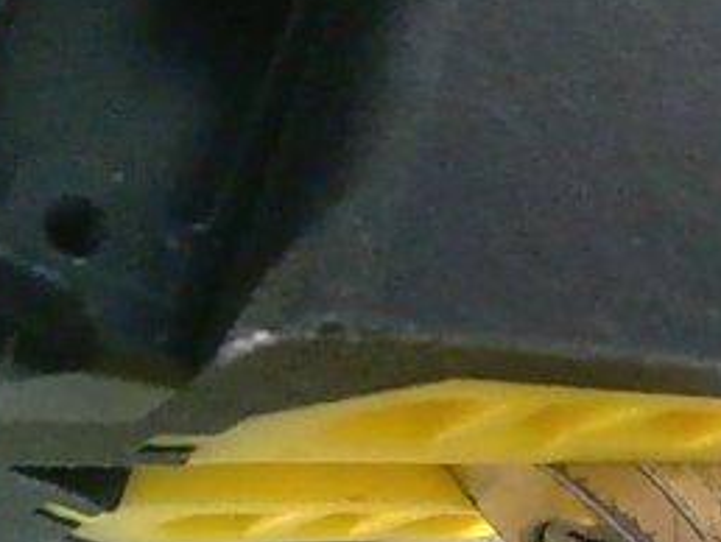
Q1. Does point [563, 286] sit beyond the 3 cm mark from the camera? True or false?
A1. true

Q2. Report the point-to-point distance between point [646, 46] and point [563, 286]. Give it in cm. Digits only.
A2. 2.1

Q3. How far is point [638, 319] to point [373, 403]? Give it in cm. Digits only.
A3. 1.6

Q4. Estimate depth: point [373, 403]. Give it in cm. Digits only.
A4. 6.4

